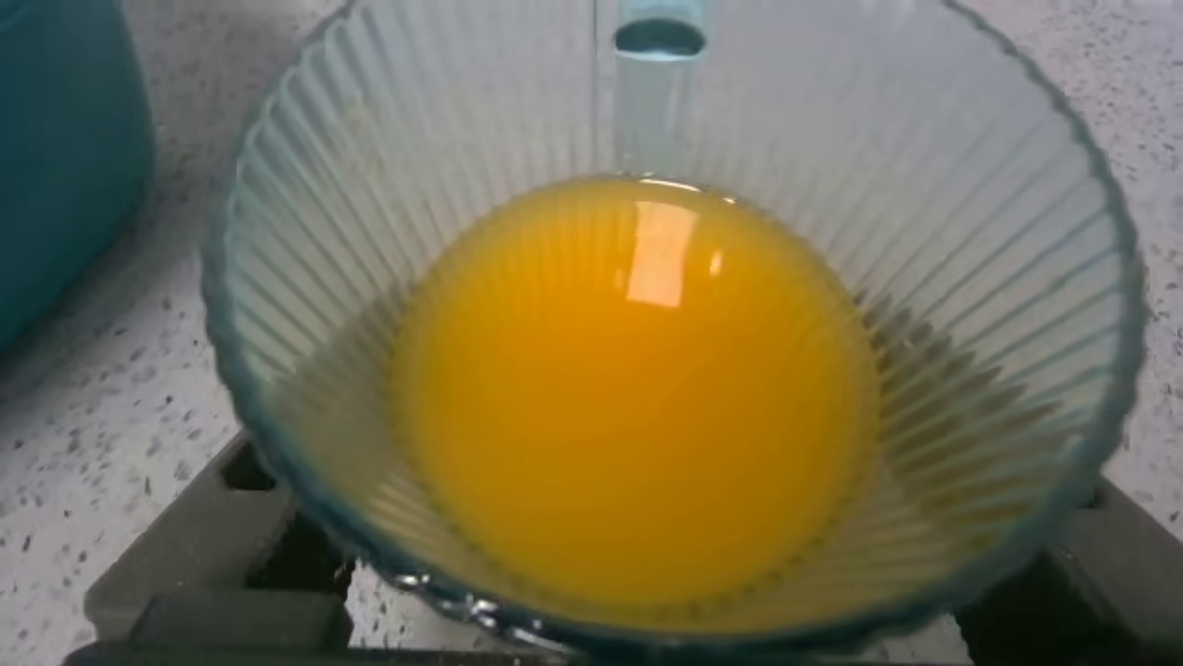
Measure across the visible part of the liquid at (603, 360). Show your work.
True size ≈ 9.1 cm
Endpoints: (475, 232), (801, 557)
Size in pixels = √((801 − 475)² + (557 − 232)²) = 460 px
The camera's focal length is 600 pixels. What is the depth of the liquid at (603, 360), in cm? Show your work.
Depth = focal length × true size ÷ size in pixels = 600 × 9.1 ÷ 460 = 11.9 cm
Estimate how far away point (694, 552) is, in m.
0.104
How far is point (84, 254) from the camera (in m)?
0.162
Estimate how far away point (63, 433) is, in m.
0.154
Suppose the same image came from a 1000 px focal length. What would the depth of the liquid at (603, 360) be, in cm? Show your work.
Depth = focal length × true size ÷ size in pixels = 1000 × 9.1 ÷ 460 = 19.8 cm
